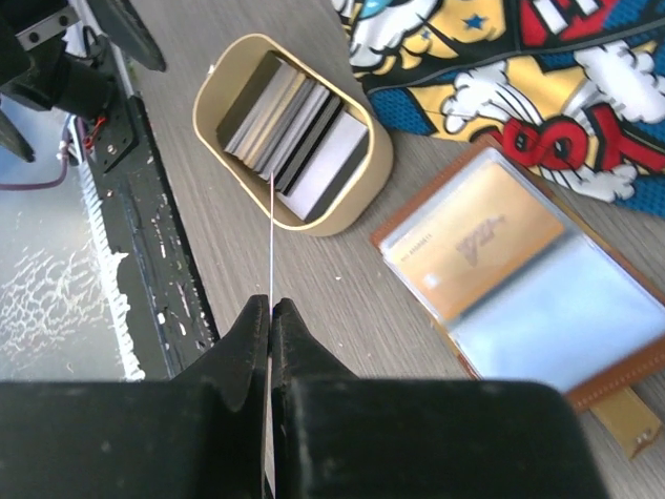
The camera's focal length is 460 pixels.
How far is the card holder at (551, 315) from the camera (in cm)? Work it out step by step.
Real size ≈ 15.6 cm
Edges: (416, 194), (624, 387)
Size in pixels = √((624 - 416)² + (387 - 194)²) = 284 px
Depth = focal length × real size / size in pixels = 460 × 15.6 / 284 = 25.3 cm
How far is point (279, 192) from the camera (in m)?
0.372
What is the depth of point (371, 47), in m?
0.331
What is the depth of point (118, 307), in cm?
49.7
